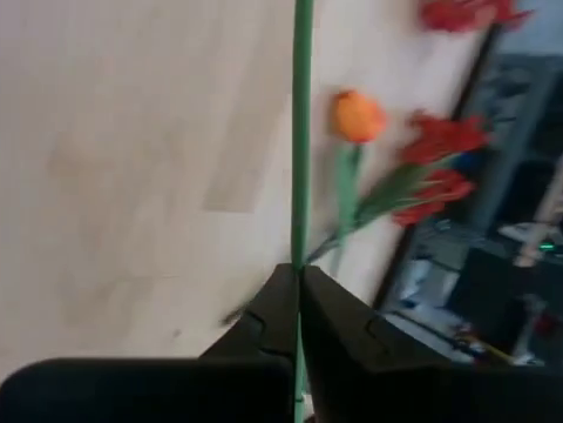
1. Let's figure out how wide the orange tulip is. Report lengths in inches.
1.6 inches
